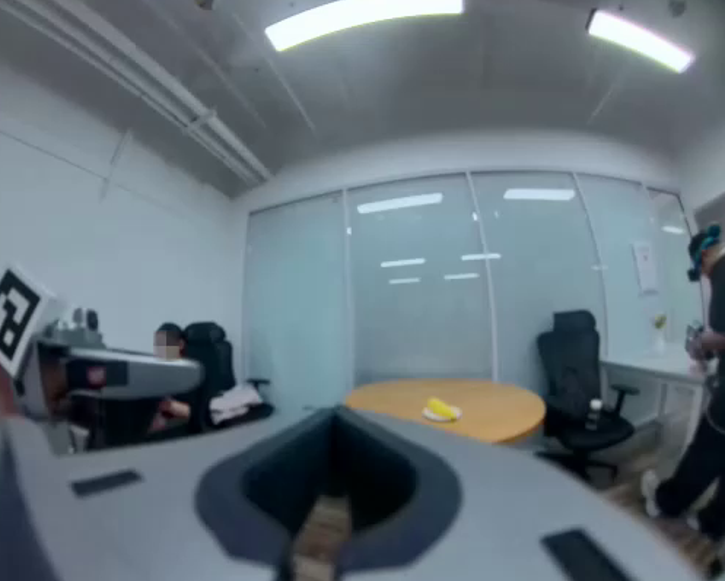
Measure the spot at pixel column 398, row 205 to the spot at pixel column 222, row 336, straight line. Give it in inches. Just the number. 76.0
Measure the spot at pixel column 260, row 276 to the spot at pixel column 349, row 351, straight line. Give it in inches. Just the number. 43.6
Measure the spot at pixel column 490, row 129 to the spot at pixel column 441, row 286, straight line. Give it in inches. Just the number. 64.1
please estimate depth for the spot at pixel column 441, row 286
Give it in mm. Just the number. 1621
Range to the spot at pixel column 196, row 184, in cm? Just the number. 171.5
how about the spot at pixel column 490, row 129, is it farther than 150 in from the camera no
